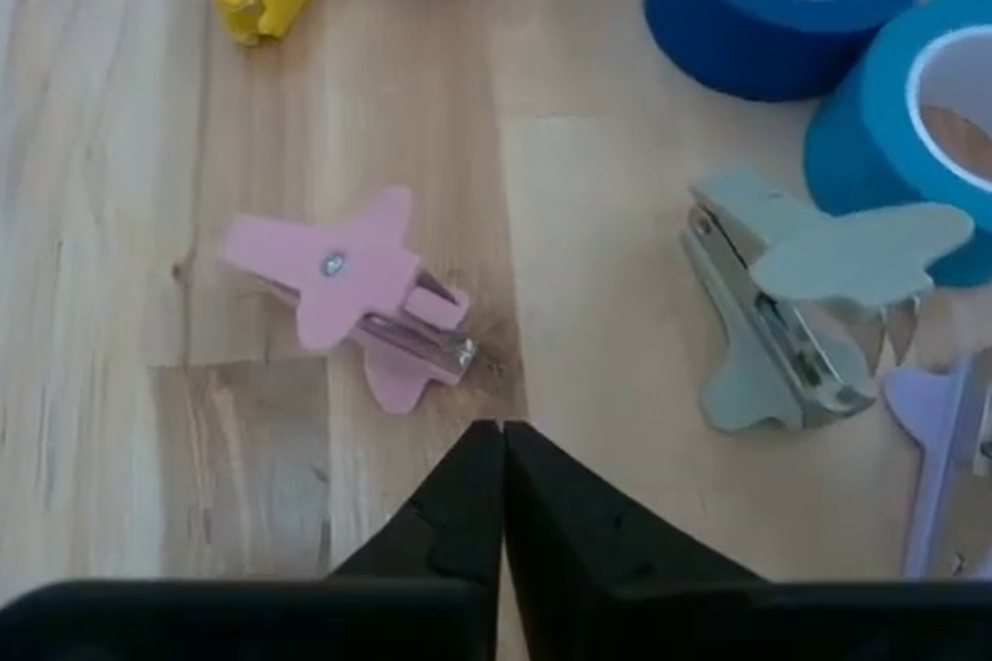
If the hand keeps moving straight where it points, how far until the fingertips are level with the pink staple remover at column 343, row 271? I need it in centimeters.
2.0 centimetres.
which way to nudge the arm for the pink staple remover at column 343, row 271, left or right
Left.
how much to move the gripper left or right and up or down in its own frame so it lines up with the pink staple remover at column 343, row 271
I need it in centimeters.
Left: 2.9 centimetres; up: 2.5 centimetres.
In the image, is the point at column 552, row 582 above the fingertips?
No.
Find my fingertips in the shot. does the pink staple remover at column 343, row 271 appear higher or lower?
Higher.
